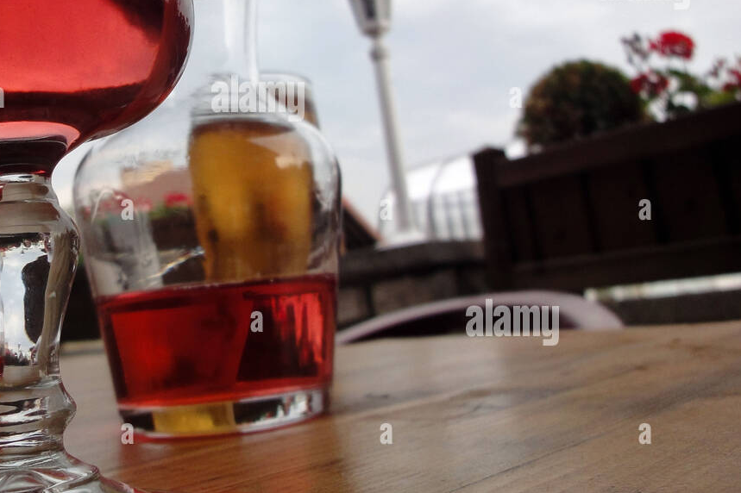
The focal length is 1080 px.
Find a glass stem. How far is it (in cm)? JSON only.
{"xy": [17, 317], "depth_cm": 23.4}
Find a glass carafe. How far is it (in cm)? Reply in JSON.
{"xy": [216, 231], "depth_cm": 36.9}
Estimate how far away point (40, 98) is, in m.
0.244
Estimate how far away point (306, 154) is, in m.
0.391
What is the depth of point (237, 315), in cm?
35.7
